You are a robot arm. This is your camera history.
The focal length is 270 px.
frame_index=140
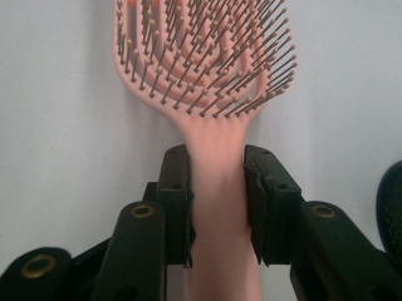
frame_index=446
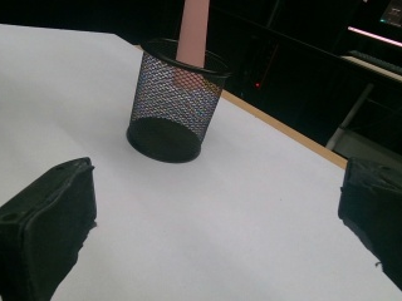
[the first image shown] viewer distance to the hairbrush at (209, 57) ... 0.093 m
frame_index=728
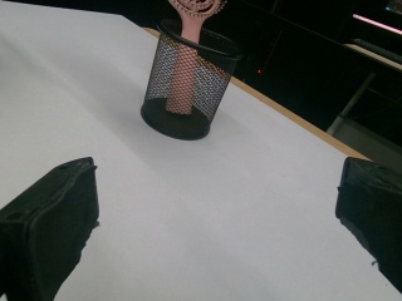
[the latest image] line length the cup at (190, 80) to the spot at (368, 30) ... 1.484 m
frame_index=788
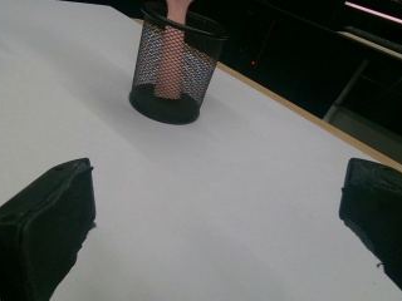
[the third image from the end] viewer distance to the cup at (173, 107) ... 0.243 m
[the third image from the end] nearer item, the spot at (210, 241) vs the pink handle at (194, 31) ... The spot at (210, 241)
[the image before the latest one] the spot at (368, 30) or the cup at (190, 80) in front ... The cup at (190, 80)
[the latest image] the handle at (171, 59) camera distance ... 0.252 m
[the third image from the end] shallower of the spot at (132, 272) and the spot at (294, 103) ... The spot at (132, 272)
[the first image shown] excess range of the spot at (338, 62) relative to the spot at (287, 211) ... 0.115 m
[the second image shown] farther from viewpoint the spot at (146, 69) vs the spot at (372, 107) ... The spot at (372, 107)
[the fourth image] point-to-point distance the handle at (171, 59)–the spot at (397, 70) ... 0.957 m
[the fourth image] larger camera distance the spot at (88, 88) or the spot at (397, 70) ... The spot at (397, 70)
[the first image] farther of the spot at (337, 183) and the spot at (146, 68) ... The spot at (337, 183)
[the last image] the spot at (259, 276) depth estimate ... 0.172 m
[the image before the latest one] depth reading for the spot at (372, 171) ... 0.077 m
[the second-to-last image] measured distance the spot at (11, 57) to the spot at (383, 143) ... 1.660 m
